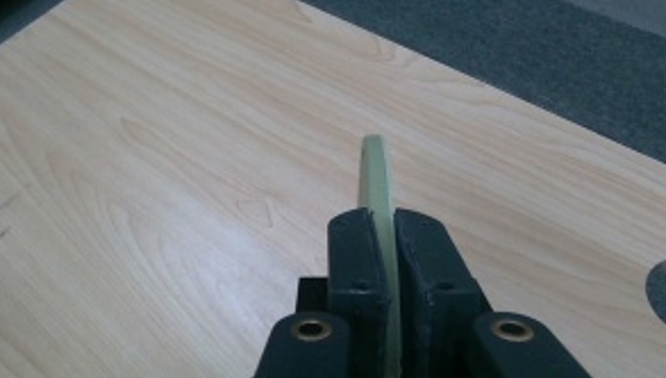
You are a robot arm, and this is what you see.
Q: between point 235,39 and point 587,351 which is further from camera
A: point 235,39
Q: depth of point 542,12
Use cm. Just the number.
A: 129.5
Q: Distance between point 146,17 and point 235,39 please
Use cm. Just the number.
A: 9.0
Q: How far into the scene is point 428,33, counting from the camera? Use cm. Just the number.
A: 128.2
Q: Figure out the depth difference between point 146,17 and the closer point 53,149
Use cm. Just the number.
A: 7.6
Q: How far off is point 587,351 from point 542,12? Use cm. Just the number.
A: 123.0
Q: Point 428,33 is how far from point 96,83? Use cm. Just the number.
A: 102.5
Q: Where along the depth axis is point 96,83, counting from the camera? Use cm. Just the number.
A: 40.8
